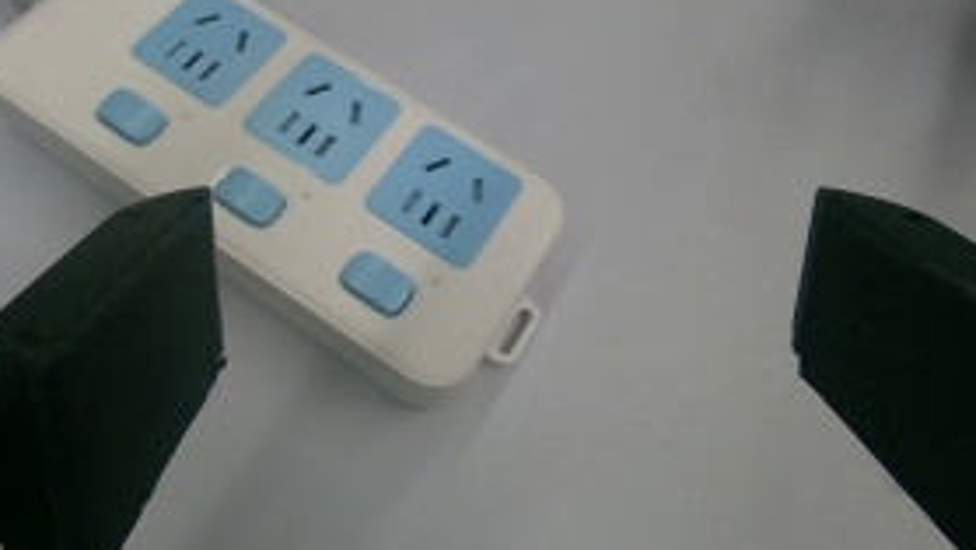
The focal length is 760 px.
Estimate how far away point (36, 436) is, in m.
0.07
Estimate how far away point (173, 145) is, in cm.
21.1
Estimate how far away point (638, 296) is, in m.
0.24
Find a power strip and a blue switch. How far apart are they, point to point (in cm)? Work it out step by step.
Power strip: pixel (386, 225), depth ≈ 20.9 cm
Blue switch: pixel (376, 282), depth ≈ 19.9 cm
Gap across the image ≈ 1.4 cm
Depth gap = 20.9 - 19.9 = 1.0 cm
Total distance = sqrt(gap across the image^2 + depth gap^2) = sqrt(1.4^2 + 1.0^2) = 1.7 cm
